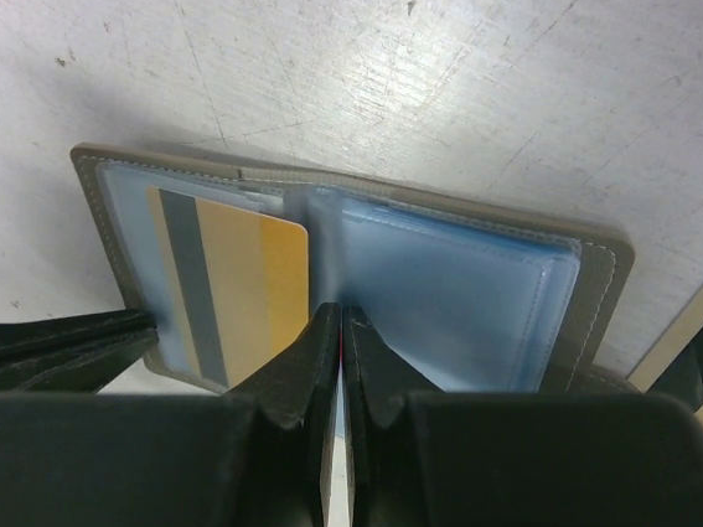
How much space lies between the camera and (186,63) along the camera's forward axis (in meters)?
0.132

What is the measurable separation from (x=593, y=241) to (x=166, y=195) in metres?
0.114

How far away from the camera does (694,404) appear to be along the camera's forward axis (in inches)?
4.99

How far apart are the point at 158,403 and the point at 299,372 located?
2.27 inches

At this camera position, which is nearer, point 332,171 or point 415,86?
point 415,86

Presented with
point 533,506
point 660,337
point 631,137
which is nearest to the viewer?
point 533,506

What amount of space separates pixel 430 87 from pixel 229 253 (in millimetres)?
74

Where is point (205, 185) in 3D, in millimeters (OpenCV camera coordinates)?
(-40, -22, 134)

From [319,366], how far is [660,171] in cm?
8.1

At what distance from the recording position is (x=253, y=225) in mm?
134

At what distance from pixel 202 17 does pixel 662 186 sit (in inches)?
4.58

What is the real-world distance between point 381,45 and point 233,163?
5.8 cm

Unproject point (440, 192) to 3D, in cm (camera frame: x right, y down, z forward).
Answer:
(2.3, -1.8, 12.3)

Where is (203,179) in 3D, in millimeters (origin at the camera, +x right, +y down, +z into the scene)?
(-41, -23, 135)

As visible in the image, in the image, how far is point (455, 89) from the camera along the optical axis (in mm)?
109

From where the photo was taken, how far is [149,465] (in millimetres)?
31

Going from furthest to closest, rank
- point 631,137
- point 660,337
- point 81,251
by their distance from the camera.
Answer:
point 81,251
point 660,337
point 631,137

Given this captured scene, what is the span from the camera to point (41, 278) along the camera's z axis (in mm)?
225

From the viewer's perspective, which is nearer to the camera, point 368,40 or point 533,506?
point 533,506

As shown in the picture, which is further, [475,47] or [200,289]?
[200,289]

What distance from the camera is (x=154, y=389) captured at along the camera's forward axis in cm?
24.1

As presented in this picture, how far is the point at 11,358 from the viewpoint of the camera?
0.468 ft

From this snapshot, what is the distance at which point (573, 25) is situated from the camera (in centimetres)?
9.3
